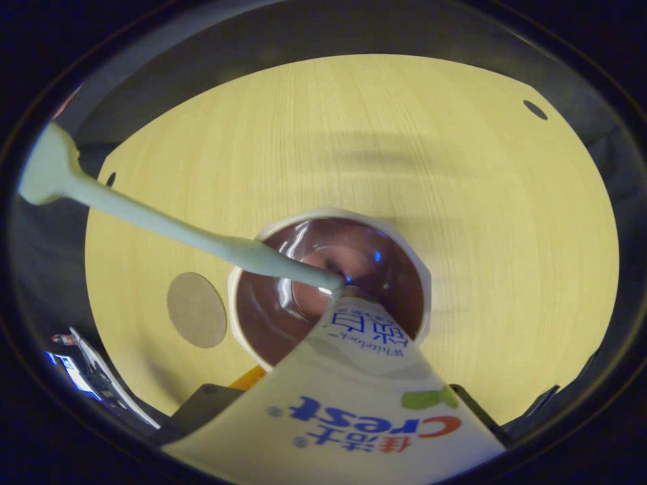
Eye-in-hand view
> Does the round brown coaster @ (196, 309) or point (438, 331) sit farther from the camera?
round brown coaster @ (196, 309)
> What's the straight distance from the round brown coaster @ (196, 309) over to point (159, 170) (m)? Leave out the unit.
0.24
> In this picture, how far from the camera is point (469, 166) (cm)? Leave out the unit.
17
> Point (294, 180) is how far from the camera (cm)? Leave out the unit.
20
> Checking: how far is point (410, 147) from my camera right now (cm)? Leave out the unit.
19
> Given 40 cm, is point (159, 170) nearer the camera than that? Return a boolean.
true
